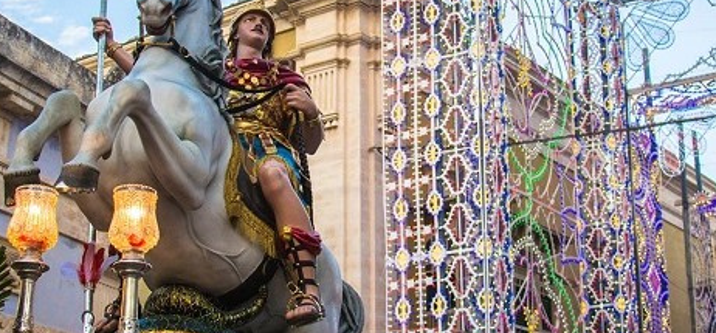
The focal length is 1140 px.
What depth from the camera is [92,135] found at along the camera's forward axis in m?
3.57

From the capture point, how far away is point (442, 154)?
11079 mm

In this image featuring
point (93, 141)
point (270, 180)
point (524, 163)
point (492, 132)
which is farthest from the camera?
point (524, 163)

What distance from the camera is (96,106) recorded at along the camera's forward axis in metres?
3.77

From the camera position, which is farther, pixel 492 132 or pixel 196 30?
pixel 492 132

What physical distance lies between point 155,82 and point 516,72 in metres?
9.28

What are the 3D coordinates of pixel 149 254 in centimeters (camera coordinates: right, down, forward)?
(-73, 31, 406)

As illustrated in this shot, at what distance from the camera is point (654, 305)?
554 inches

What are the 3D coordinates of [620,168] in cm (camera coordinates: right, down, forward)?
(325, 2, 1402)

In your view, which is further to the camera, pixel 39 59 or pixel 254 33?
pixel 39 59

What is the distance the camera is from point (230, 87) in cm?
445

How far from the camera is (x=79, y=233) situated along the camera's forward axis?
12239mm

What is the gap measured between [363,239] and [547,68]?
9.68ft

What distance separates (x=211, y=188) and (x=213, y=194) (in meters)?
0.03

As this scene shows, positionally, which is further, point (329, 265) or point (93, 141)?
point (329, 265)

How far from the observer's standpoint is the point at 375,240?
44.7ft

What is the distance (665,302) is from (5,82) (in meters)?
8.42

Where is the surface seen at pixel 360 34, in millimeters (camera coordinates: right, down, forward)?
(31, -1632, 14232)

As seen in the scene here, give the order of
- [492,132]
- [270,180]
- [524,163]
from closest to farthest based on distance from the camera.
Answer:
[270,180], [492,132], [524,163]

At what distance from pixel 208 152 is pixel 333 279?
85 cm

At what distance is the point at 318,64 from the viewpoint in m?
14.4

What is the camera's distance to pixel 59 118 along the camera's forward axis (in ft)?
12.4

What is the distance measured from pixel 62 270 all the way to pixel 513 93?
5270 mm
